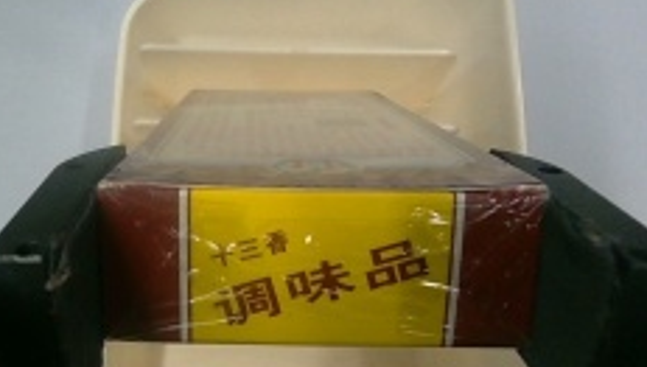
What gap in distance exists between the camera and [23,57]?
283 mm

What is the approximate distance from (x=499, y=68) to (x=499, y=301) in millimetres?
148

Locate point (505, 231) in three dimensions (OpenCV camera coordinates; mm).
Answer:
(23, 6, 83)

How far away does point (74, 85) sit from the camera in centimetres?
28.4

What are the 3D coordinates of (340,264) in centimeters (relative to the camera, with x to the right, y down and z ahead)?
(0.2, 1.0, 8.0)

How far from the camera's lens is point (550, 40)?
0.322 m

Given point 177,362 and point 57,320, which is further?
point 177,362

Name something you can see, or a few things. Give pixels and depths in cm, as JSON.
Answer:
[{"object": "box", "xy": [317, 264], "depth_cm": 8.0}]

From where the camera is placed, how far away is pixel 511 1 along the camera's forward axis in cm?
21.7

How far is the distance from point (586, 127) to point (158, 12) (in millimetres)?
212

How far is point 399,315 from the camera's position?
8.4 cm

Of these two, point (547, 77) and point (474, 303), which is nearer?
point (474, 303)

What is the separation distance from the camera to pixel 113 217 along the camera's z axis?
77 mm

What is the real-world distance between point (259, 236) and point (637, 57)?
30.6cm

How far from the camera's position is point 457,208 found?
81 millimetres

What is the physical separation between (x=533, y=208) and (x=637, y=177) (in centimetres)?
26.0

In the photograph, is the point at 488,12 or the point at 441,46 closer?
the point at 488,12

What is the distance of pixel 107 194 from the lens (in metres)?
0.076
